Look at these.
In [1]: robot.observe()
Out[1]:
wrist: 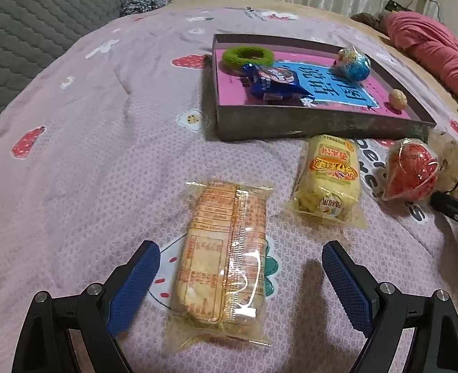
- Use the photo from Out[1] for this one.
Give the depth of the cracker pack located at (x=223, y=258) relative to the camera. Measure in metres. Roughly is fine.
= 0.10
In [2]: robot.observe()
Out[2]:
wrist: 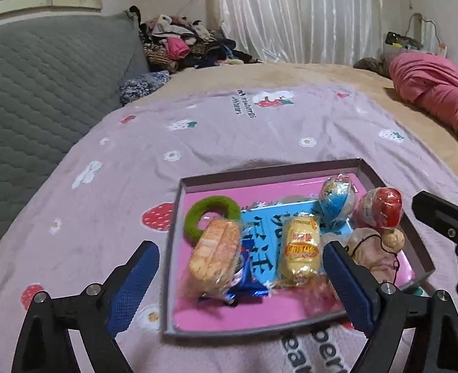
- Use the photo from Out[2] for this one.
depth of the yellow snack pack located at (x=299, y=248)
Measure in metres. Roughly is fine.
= 0.22
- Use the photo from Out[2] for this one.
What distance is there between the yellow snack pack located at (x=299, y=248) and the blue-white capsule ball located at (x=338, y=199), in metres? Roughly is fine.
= 0.08
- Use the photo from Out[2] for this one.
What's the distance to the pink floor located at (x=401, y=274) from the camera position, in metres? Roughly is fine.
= 0.18
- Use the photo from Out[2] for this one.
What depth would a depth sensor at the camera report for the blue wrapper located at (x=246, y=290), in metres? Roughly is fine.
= 0.20
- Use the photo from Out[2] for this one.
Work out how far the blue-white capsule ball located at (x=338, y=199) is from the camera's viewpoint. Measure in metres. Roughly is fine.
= 0.24
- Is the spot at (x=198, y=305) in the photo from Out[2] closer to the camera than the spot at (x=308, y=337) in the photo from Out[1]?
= no
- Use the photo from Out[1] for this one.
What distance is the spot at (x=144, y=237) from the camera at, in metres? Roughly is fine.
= 0.12
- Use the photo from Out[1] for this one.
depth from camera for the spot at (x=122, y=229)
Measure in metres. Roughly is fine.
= 0.13
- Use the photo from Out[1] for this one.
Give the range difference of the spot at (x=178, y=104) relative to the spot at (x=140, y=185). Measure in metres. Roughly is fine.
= 0.07
